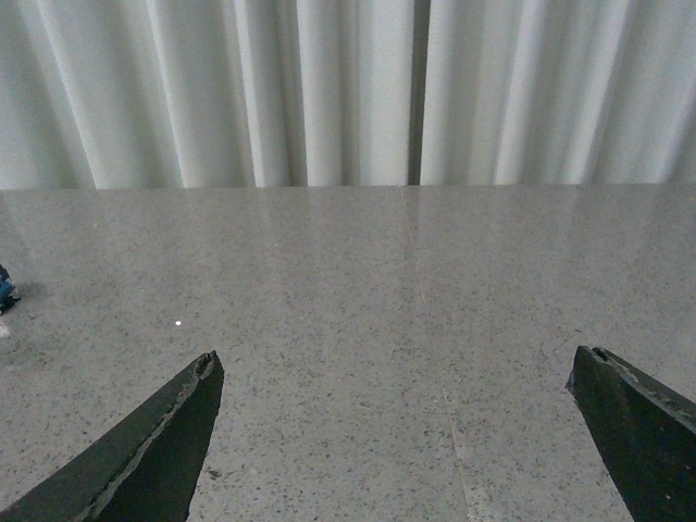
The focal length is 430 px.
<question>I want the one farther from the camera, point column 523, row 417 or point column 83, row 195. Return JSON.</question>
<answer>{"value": "point column 83, row 195"}</answer>
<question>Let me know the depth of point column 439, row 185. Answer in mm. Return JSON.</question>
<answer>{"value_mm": 659}</answer>
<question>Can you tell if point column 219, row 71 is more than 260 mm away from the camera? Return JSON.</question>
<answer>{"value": true}</answer>
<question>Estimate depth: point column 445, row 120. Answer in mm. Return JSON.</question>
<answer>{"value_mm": 634}</answer>
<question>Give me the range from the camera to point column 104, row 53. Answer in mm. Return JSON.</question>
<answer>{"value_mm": 617}</answer>
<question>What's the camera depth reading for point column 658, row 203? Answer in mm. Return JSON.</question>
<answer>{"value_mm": 590}</answer>
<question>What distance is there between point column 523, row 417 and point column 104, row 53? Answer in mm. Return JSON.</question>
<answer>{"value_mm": 702}</answer>
